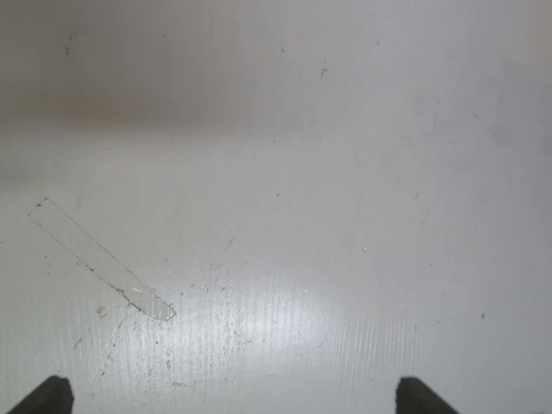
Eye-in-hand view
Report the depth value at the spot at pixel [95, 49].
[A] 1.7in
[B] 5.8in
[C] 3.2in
[B]
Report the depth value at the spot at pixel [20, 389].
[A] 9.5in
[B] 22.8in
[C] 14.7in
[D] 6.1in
[D]
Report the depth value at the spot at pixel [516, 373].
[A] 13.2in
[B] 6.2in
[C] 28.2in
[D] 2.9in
[A]
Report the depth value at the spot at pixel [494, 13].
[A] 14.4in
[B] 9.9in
[B]
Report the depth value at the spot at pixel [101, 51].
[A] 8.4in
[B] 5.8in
[B]
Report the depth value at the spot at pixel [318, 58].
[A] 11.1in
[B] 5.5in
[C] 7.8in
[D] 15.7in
[C]
